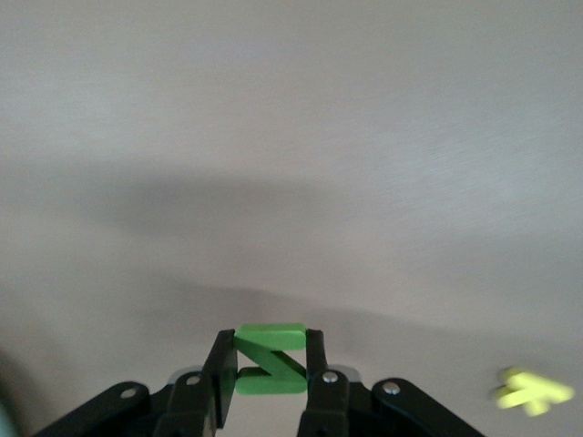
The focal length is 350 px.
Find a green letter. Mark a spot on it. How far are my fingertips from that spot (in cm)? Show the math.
Where the fingertips would meet: at (270, 348), depth ≈ 16.4 cm
Green letter: at (271, 360), depth ≈ 15.7 cm
Ahead = object depth - fingertip depth = 15.7 - 16.4 = -0.7 cm
Right of the fingertips ≈ 0.1 cm
Down from the fingertips ≈ 0.3 cm
Distance = sqrt(ahead^2 + right^2 + down^2) = sqrt((-0.7)^2 + 0.1^2 + 0.3^2) = 0.8 cm
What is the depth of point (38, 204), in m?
0.213
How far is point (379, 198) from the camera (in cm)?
20.3
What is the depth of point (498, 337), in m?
0.208
